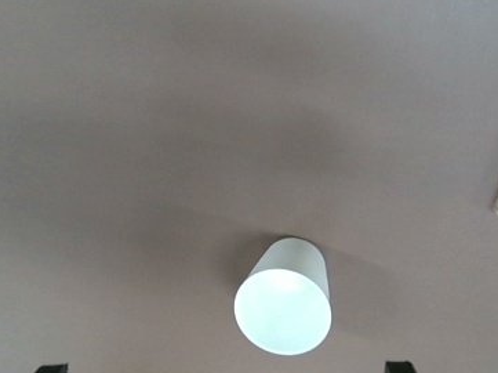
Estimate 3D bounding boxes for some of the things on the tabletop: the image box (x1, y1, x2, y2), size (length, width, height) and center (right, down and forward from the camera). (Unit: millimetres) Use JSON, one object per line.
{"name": "white plastic object", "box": [235, 238, 332, 355], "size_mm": [74, 72, 82], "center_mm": [34, 86, 454]}

